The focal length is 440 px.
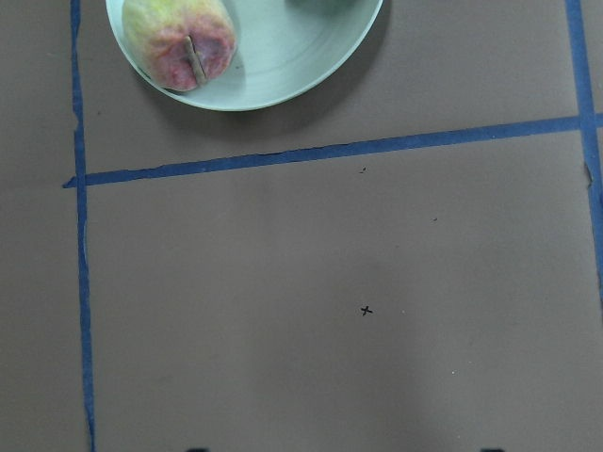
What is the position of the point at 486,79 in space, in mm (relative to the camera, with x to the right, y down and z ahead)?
(137, -108, 324)

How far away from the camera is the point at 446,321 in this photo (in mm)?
321

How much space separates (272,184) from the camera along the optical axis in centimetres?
35.0

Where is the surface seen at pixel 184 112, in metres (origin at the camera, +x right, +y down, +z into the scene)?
(-0.100, -0.094, 0.367)

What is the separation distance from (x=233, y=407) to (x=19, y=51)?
1.223 feet

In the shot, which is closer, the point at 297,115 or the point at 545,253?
the point at 545,253

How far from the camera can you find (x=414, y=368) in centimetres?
32.4

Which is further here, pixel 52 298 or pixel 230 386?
pixel 52 298

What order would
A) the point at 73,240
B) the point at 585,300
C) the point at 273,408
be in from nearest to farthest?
the point at 585,300 < the point at 273,408 < the point at 73,240

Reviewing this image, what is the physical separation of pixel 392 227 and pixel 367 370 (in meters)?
0.110

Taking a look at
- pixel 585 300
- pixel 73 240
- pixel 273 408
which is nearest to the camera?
pixel 585 300

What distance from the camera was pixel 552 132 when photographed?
31.4cm

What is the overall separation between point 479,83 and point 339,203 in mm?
137

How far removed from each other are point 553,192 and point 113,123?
0.356 metres

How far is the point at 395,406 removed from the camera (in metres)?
0.325

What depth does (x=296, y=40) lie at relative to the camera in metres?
0.345

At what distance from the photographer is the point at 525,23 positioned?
321mm

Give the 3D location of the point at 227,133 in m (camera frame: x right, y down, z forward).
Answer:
(-0.062, -0.075, 0.359)

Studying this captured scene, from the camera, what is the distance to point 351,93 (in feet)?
1.121

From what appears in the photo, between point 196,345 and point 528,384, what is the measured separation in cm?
25.2

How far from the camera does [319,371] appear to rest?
33.6 cm

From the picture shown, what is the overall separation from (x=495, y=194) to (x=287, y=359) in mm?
200

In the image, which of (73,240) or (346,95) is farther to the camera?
(73,240)
